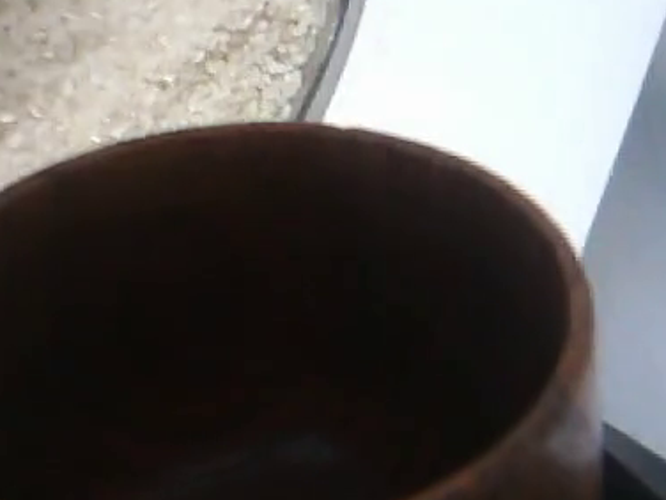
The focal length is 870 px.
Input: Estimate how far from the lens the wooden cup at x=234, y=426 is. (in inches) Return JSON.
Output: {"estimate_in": 5}
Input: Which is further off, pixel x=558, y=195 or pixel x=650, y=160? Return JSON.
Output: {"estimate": "pixel x=650, y=160"}
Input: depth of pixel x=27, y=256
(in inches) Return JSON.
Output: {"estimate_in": 4}
